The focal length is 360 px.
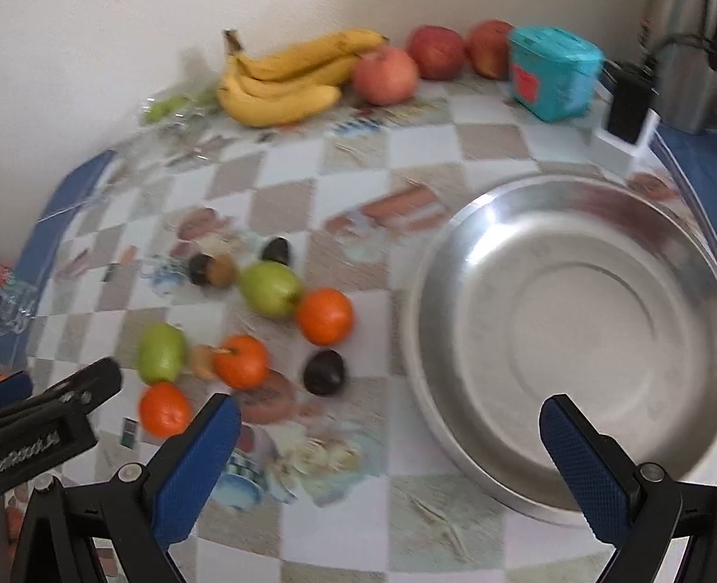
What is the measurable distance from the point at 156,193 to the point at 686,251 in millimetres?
547

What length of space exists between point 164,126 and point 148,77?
190mm

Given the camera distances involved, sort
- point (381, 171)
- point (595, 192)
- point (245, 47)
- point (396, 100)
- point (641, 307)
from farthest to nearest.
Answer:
1. point (245, 47)
2. point (396, 100)
3. point (381, 171)
4. point (595, 192)
5. point (641, 307)

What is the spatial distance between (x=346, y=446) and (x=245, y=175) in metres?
0.285

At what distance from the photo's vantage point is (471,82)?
360 mm

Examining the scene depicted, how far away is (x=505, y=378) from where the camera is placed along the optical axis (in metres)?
0.195

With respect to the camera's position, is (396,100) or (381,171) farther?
(396,100)

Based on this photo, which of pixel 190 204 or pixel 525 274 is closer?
pixel 525 274

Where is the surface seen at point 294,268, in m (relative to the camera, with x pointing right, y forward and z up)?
(-0.050, 0.274, 0.018)

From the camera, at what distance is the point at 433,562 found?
152mm

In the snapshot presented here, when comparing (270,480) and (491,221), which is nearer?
(270,480)

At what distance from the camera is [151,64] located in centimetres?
42.9

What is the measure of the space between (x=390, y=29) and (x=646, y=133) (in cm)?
35.4

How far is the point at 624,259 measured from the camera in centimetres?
20.8

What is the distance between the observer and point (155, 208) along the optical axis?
37.3 cm

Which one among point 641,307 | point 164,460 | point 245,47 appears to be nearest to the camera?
point 164,460

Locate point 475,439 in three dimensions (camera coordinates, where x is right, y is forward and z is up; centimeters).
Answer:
(6.1, 17.0, -7.9)

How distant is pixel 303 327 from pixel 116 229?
339 mm

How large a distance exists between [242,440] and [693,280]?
33.8 cm

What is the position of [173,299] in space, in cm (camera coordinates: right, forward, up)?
(-17.0, 29.4, -0.6)

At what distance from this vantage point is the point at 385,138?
0.326m

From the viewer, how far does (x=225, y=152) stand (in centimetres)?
38.7

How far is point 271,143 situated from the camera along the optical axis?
368mm
